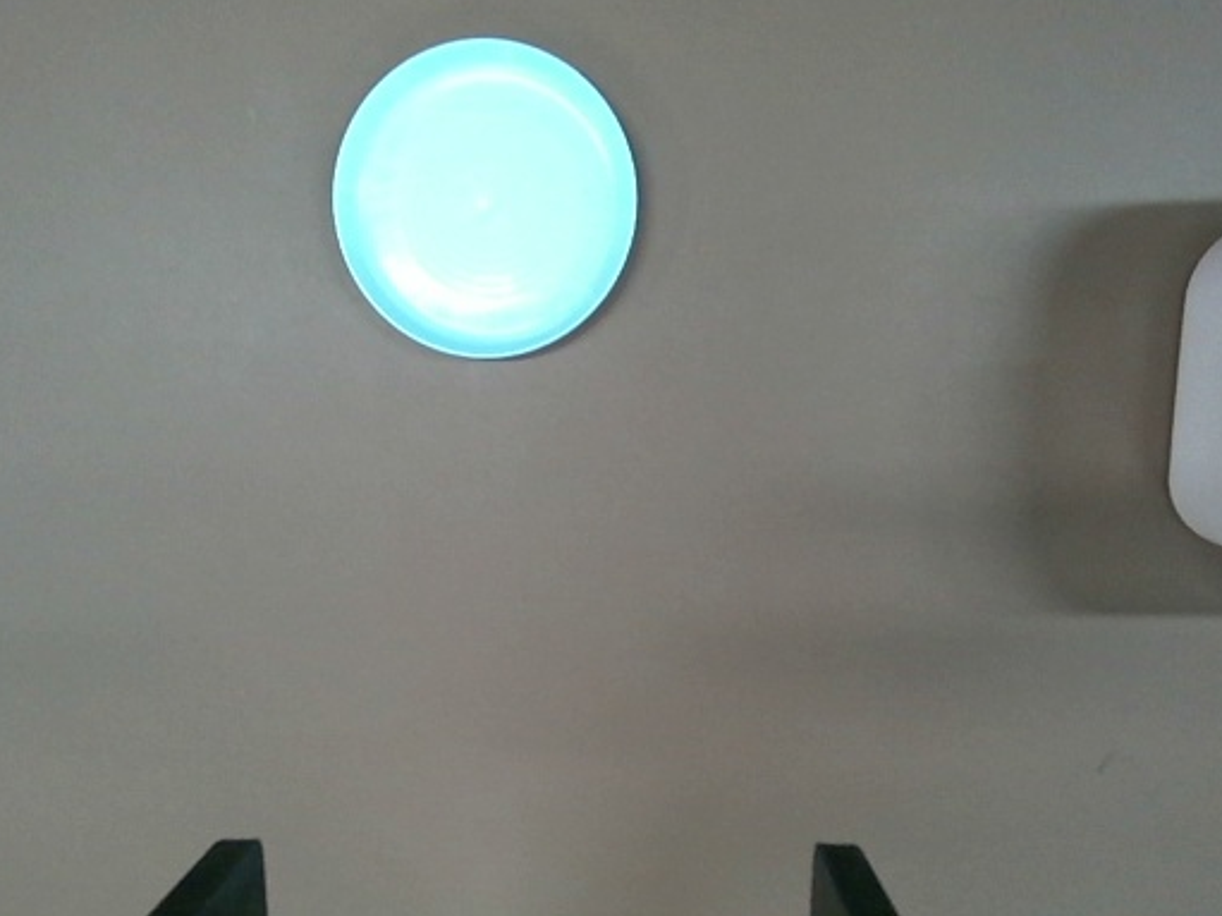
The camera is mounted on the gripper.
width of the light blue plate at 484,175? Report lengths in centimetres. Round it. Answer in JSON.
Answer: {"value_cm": 19}
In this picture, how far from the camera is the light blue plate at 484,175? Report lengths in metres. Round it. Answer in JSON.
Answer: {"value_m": 0.57}
